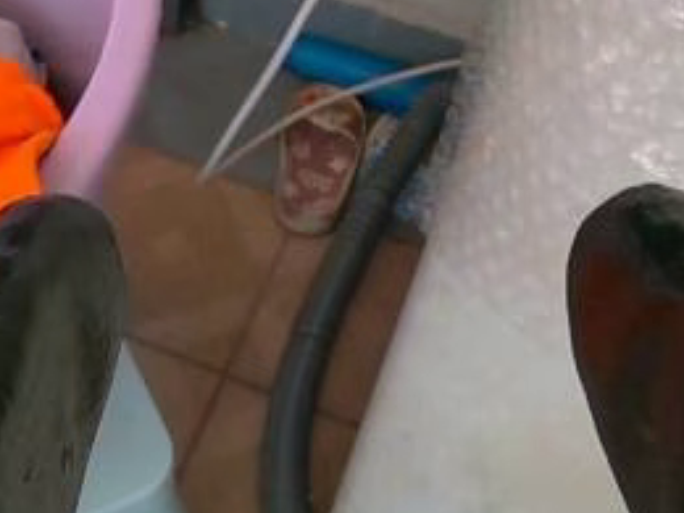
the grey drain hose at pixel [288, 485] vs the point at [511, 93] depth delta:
51.2 cm.
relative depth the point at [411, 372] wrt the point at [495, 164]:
17.3 cm.
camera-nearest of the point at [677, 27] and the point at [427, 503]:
The point at [677, 27].
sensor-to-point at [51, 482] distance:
7.7 cm.
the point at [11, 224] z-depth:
8.6 cm.
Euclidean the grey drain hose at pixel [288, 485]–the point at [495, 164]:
54.2 cm.
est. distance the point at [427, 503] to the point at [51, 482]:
59.7 cm.
